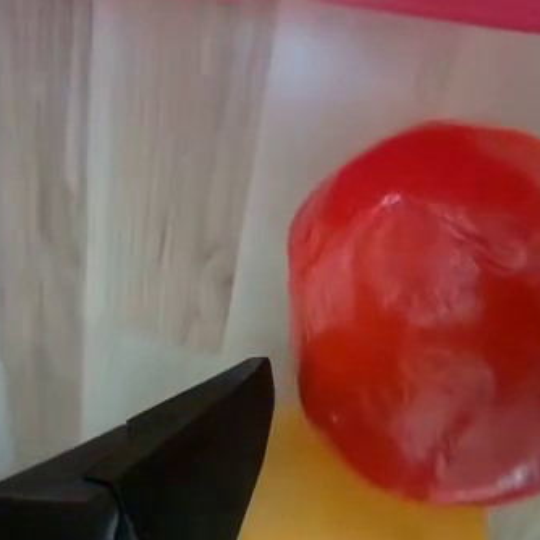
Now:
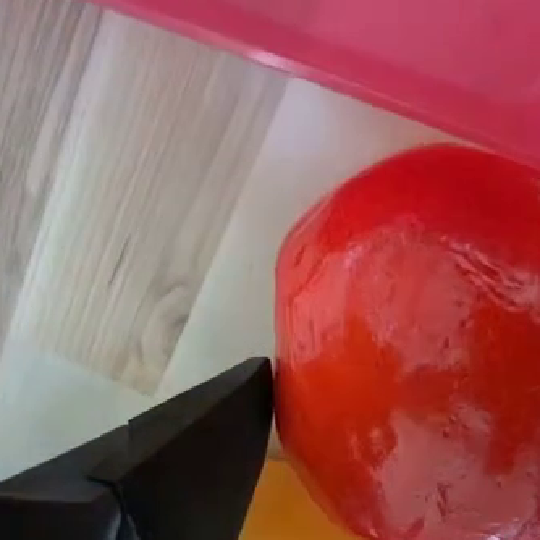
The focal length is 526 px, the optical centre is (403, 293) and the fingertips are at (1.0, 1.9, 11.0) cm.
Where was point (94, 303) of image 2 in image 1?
[150, 278]
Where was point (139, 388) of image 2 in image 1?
[206, 349]
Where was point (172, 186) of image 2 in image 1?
[192, 155]
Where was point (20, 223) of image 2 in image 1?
[70, 219]
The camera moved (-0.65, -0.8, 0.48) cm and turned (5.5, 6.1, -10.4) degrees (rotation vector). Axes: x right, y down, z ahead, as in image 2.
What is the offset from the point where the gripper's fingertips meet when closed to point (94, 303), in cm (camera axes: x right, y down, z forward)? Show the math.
Same point in image 1: (150, 278)
Lens distortion: small
Without the rotation = (150, 278) rotated by (-5.5, -6.1, 10.4) degrees = (81, 276)
Parallax in y = 276 - 303 = -27 px
Pixels from centre = 276 - 293 = -17 px
Depth = (focal length × move down - pixels from centre × move ahead) / parallax = (526 × (-0.8) - (-17) × 0.48) / (-27) = (-420.8 - (-8.16)) / (-27) = -412.64 / (-27) = 15.3 cm
Right of the camera = (x - centre x) × depth / focal length = (94 - 403) × 15.3 / 526 = -9.0 cm
Down from the camera = (y - centre y) × depth / focal length = (303 - 293) × 15.3 / 526 = 0.3 cm
From the fingertips = (right, down, depth) - fingertips = (-9.0, 0.3, 15.3) - (1.0, 1.9, 11.0) = (-10.0, -1.6, 4.3) cm
Would closing now pinch that exact spot? no
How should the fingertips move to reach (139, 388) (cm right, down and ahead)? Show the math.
Same point in image 1: (206, 349)
Lens distortion: small
Without the rotation = (206, 349) rotated by (-5.5, -6.1, 10.4) degrees = (124, 360)
Parallax in y = 360 - 388 = -28 px
Pixels from centre = 360 - 293 = 67 px
Depth = (focal length × move down - pixels from centre × move ahead) / parallax = (526 × (-0.8) - 67 × 0.48) / (-28) = (-420.8 - 32.16) / (-28) = -452.96 / (-28) = 16.2 cm
Right of the camera = (x - centre x) × depth / focal length = (139 - 403) × 16.2 / 526 = -8.1 cm
Down from the camera = (y - centre y) × depth / focal length = (388 - 293) × 16.2 / 526 = 2.9 cm
From the fingertips = (right, down, depth) - fingertips = (-8.1, 2.9, 16.2) - (1.0, 1.9, 11.0) = (-9.1, 1.0, 5.2) cm
Would closing now pinch that exact spot? no
